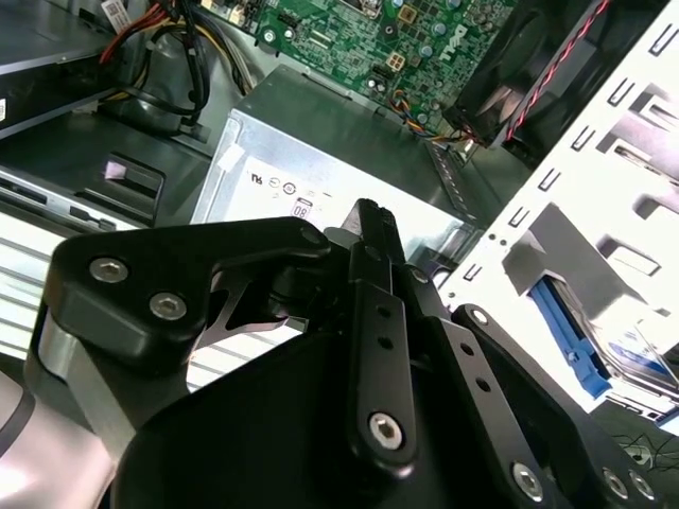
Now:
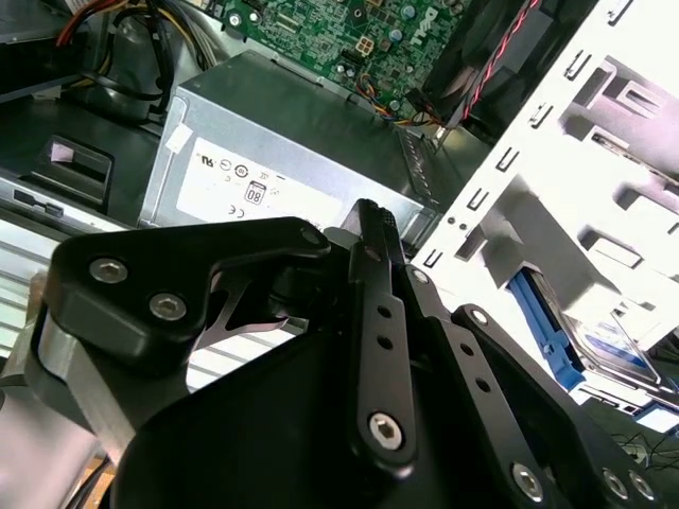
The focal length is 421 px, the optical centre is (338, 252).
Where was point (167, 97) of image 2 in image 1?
[199, 110]
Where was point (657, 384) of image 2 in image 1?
[678, 390]
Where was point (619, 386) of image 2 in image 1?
[643, 393]
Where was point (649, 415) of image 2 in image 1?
[672, 421]
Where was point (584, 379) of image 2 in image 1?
[610, 386]
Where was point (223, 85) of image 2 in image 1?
[269, 104]
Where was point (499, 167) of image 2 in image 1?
[541, 186]
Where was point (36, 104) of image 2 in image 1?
[74, 118]
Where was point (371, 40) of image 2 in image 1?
[402, 56]
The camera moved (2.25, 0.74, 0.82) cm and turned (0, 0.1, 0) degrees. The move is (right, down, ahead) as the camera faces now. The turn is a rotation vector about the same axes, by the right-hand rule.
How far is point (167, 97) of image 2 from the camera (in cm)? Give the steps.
In image 1: (199, 110)
Lens distortion: small
Without the rotation = (199, 110) rotated by (0, -0.1, 0) degrees = (198, 110)
Shift in x = 198 − 167 = 31 px
Pixels from centre = 198 − 338 = -140 px
Depth = (focal length × move right − pixels from centre × move ahead) ÷ shift = (421 × 2.25 − (-140) × 0.82) ÷ 31 = (947.25 − (-114.8)) ÷ 31 = 1062.05 ÷ 31 = 34.3 cm
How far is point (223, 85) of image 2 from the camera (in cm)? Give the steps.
In image 1: (269, 104)
Lens distortion: small
Without the rotation = (269, 104) rotated by (0, -0.1, 0) degrees = (268, 104)
Shift in x = 268 − 223 = 45 px
Pixels from centre = 268 − 338 = -70 px
Depth = (focal length × move right − pixels from centre × move ahead) ÷ shift = (421 × 2.25 − (-70) × 0.82) ÷ 45 = (947.25 − (-57.4)) ÷ 45 = 1004.65 ÷ 45 = 22.3 cm
